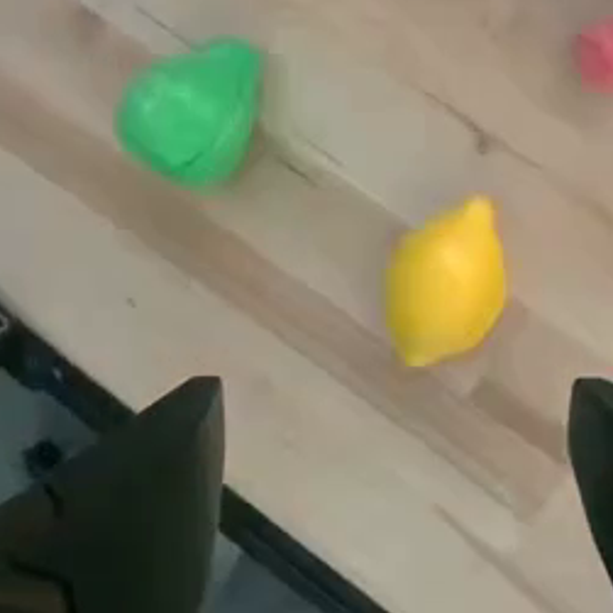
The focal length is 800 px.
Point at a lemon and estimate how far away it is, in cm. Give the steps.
Location: (448, 279)
Edges: (432, 219), (458, 355)
Size in the image = √((458 - 432)² + (355 - 219)²) = 138 px
Real size ≈ 5.1 cm
Depth = focal length · real size / size in the image = 800 · 5.1 / 138 = 29.6 cm
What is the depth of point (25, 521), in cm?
6.7
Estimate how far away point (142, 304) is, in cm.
35.1
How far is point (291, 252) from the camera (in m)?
0.33
